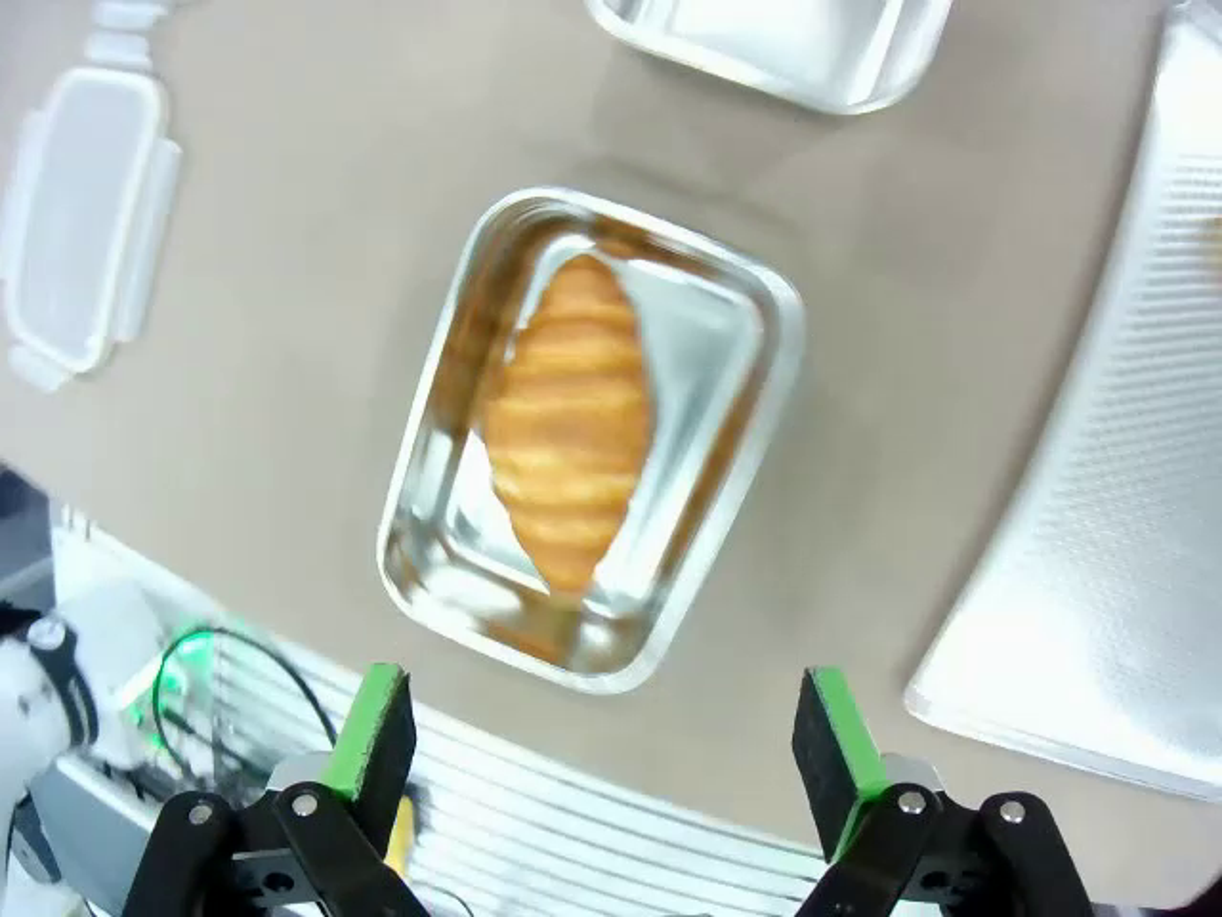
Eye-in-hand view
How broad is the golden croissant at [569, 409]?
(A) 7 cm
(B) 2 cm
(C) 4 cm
A
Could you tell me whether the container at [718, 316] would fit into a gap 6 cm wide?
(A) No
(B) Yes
A
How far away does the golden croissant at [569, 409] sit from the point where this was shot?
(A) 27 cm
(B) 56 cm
A
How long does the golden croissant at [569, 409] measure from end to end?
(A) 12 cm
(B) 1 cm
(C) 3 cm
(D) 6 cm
A
